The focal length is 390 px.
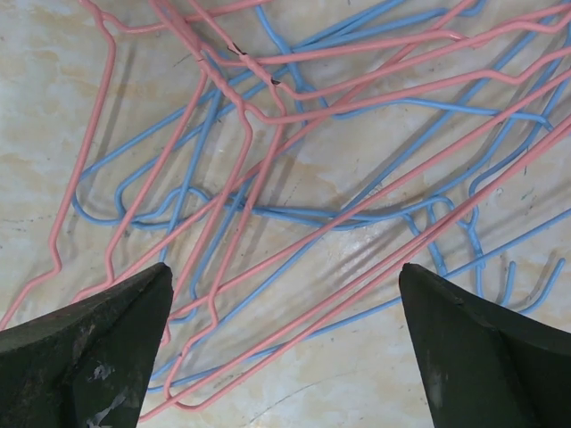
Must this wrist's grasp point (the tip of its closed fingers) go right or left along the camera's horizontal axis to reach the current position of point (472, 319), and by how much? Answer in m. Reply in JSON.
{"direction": "right", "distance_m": 0.043}

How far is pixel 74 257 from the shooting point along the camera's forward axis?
266 mm

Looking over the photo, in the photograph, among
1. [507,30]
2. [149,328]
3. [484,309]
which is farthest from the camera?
[507,30]

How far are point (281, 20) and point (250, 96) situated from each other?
0.048 metres

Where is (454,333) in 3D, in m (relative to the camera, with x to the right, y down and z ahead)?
(0.045, 0.032, 0.100)

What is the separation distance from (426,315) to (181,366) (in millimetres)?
219

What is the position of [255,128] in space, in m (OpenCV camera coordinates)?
(-0.019, -0.054, 0.246)

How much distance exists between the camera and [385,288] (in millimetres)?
269

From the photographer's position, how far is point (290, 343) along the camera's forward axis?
0.278m

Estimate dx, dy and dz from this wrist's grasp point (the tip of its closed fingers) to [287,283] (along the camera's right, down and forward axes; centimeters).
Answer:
(0.1, 2.7, 12.0)

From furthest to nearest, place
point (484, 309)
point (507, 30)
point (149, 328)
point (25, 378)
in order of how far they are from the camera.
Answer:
point (507, 30)
point (149, 328)
point (484, 309)
point (25, 378)

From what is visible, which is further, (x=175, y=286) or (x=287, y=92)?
(x=175, y=286)

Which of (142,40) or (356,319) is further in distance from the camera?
(356,319)

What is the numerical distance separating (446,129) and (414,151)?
24 millimetres

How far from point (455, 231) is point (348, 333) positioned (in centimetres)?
10.4

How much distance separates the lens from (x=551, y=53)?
0.233 metres

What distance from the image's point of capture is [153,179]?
0.253 m

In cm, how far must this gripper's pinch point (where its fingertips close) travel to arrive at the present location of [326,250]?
11.7

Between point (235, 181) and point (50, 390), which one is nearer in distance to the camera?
point (50, 390)

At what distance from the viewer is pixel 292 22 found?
23.2cm

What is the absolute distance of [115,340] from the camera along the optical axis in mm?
102

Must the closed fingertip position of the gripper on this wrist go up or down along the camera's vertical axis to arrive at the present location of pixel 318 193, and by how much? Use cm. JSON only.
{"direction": "up", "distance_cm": 3.5}

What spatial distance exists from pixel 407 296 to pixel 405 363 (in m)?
0.167

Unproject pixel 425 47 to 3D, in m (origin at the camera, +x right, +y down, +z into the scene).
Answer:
(0.086, -0.102, 0.234)

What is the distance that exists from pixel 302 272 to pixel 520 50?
0.650 ft

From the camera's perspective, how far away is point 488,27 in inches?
9.07

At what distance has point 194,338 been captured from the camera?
0.278 m
